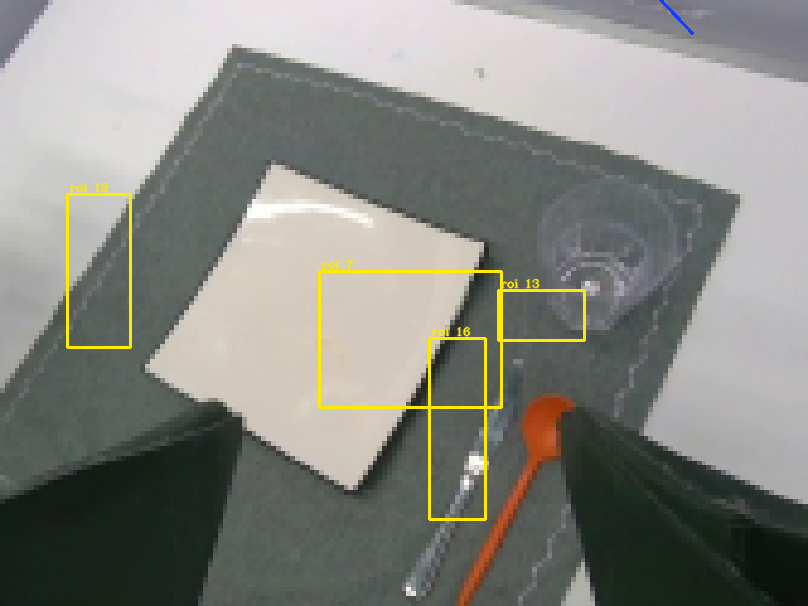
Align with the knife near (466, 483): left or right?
The knife near (466, 483)? right.
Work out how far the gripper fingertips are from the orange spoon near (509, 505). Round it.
Distance is 0.27 m.
